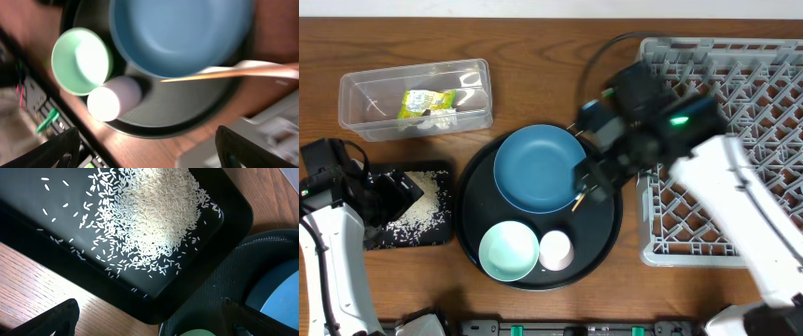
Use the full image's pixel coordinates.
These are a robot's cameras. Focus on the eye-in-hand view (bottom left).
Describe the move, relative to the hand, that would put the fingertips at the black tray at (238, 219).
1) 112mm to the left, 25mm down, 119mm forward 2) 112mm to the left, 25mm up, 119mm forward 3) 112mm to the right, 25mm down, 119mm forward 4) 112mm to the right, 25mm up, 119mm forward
4
